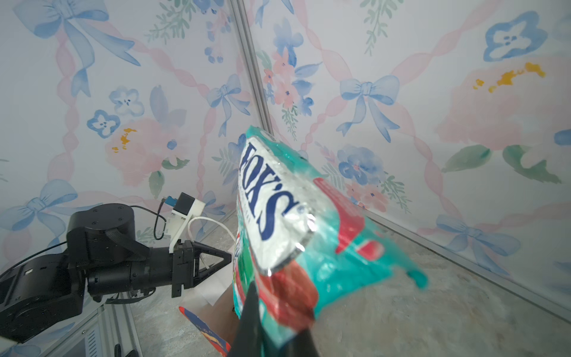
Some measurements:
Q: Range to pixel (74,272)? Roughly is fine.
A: Pixel (74,272) sits about 26 centimetres away.
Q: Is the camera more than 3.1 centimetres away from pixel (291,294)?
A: yes
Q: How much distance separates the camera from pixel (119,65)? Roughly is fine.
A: I'd estimate 47 centimetres.
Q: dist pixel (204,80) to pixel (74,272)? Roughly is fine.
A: It comes to 55 centimetres.
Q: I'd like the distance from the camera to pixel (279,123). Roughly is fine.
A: 80 centimetres from the camera.
